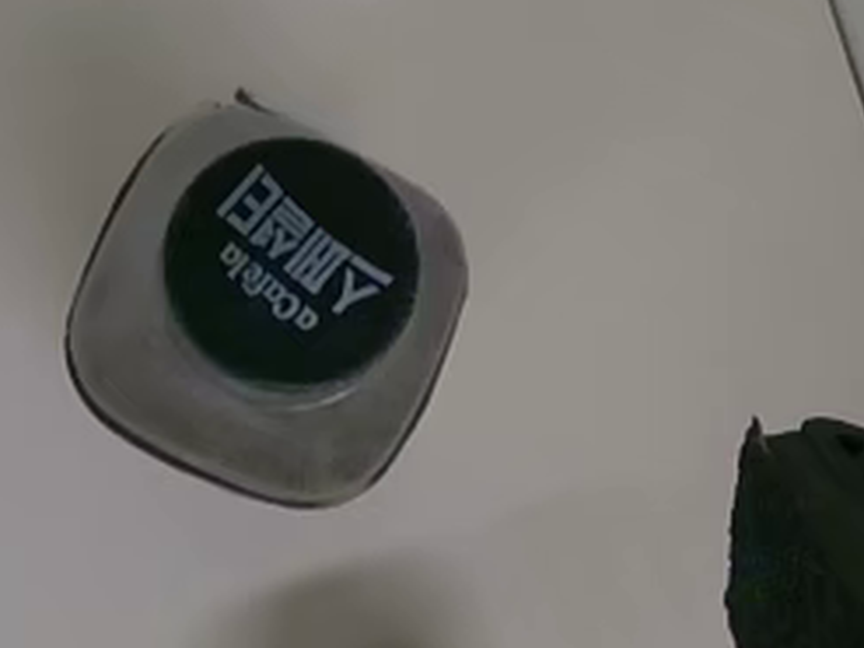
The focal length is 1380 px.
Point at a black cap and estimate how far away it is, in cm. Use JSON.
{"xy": [295, 257], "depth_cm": 20.4}
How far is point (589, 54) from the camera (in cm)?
38.5
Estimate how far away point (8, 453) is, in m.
0.356
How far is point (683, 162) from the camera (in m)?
0.386
